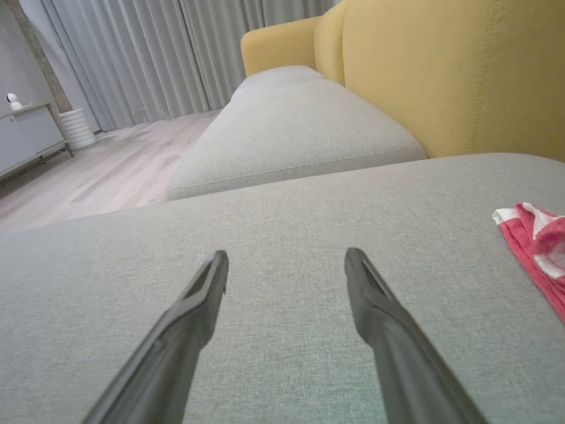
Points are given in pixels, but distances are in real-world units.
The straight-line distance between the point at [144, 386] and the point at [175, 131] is 3029 millimeters.
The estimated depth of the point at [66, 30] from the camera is 3160 millimeters.
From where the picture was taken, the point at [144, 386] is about 56 millimeters away.
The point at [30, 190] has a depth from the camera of 2006 millimeters.
